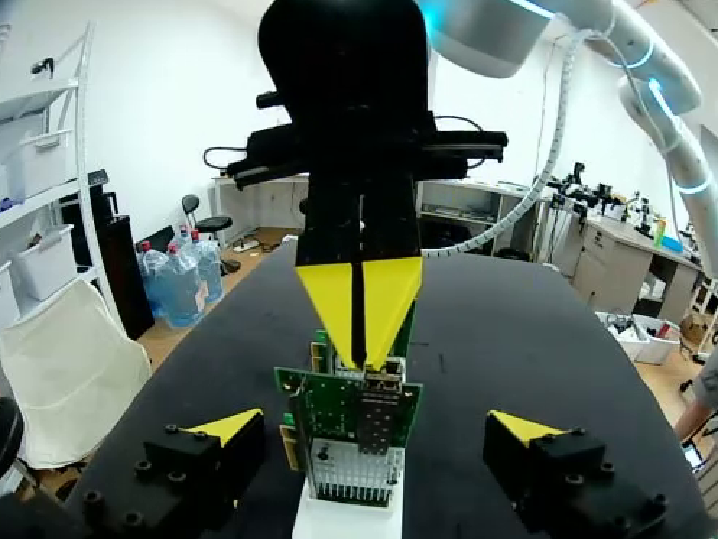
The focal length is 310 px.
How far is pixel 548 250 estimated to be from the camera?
2228 millimetres

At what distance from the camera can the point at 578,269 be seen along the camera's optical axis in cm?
176.0

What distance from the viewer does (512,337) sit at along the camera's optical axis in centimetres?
40.3

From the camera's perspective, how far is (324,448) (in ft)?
0.443

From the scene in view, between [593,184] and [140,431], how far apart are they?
11.503 ft

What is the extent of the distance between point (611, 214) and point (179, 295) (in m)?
3.464

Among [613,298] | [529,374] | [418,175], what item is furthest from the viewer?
[613,298]

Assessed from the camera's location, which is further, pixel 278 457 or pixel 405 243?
pixel 278 457

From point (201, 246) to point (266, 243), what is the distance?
120.8cm

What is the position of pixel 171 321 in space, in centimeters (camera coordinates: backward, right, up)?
(-162.5, -118.2, -29.1)

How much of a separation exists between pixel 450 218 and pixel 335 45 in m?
2.788

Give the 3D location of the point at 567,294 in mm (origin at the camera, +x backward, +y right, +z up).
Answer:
(-542, 446, -41)

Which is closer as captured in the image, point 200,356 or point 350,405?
point 350,405

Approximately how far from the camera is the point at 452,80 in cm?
243.0

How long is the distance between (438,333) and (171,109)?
8.453 feet

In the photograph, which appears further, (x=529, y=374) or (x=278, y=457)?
(x=529, y=374)

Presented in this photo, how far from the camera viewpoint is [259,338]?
1.259ft

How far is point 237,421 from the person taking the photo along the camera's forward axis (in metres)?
0.086

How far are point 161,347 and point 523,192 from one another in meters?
2.904

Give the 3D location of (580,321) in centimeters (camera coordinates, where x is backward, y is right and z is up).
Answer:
(-44.5, 40.5, -8.4)

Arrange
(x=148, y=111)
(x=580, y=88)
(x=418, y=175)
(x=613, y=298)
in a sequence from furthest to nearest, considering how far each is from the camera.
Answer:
(x=580, y=88), (x=148, y=111), (x=613, y=298), (x=418, y=175)

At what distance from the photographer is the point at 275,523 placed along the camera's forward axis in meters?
0.164

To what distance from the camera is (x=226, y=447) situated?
67 mm
